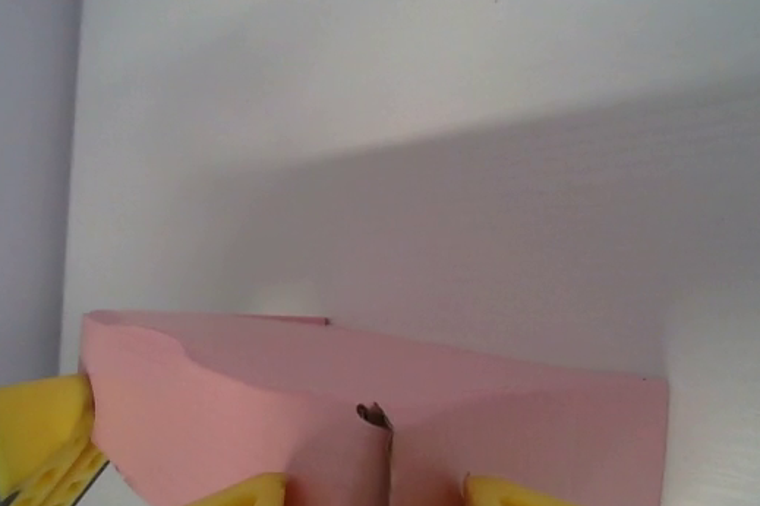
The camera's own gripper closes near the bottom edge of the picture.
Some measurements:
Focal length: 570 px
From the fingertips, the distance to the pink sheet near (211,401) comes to 4.1 centimeters.
